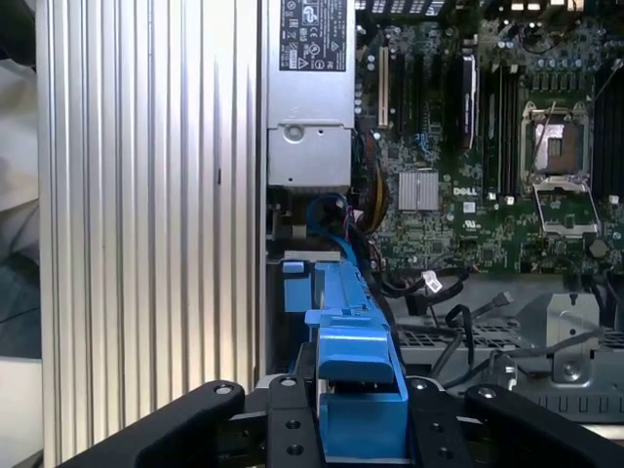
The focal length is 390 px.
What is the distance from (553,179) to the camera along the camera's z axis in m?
0.42

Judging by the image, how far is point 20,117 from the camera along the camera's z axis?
630mm

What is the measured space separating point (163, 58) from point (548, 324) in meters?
0.51

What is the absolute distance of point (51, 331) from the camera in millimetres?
472

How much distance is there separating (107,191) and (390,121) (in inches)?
13.54

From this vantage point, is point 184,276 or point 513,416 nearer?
point 513,416

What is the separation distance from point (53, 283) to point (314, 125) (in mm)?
396

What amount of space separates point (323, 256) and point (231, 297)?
0.20 m

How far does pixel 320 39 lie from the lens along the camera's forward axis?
0.938 feet

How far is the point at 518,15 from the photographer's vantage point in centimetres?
41.1

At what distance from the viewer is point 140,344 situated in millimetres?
469

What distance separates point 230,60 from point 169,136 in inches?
4.56

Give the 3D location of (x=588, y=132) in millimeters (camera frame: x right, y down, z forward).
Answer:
(307, -119, 425)

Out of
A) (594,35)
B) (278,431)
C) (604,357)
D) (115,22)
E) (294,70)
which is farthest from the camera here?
(115,22)

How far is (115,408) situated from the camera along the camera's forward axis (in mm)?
473

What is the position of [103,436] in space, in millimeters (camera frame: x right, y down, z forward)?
(-261, 247, 475)

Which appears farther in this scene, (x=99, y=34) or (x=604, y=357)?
(x=99, y=34)

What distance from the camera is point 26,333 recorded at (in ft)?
2.25

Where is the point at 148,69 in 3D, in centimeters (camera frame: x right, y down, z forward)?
(-19.6, -20.2, 45.7)

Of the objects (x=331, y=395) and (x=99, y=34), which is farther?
(x=99, y=34)

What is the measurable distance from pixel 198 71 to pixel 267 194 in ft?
0.82

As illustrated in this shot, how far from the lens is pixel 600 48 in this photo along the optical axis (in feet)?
1.38

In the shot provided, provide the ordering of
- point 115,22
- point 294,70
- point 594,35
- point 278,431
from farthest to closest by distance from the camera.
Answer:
point 115,22 → point 594,35 → point 294,70 → point 278,431
